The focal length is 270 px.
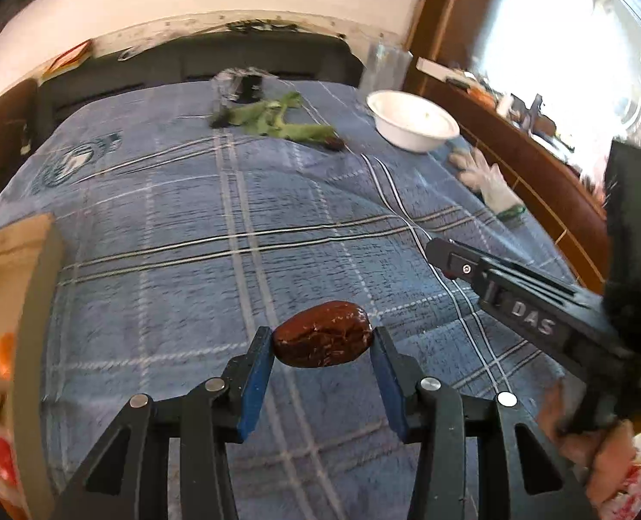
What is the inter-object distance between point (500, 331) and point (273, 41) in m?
1.330

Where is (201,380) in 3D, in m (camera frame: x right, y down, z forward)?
(-0.066, 0.066, 0.125)

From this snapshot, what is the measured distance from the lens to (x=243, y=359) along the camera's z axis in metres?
0.092

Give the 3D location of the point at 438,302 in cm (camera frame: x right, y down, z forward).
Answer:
(9.0, 3.3, 18.8)

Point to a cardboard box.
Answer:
[35,276]

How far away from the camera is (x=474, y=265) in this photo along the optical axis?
128 mm

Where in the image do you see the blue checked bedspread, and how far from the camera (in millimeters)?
(281, 198), 225 millimeters

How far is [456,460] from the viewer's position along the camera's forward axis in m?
0.044

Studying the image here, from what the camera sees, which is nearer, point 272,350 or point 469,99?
point 272,350

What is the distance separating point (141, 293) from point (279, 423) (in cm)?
12.2

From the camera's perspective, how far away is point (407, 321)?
0.571ft

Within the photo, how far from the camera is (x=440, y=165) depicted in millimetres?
341

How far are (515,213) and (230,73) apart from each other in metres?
0.947

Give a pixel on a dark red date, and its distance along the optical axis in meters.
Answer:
[322, 340], 0.109 meters

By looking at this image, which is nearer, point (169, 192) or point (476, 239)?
point (169, 192)

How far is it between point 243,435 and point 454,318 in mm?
174

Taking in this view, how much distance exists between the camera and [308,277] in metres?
0.184

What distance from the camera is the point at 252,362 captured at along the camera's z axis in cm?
9.0

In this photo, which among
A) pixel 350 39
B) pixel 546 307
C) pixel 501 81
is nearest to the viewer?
pixel 546 307

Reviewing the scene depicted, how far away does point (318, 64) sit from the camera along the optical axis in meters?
1.007
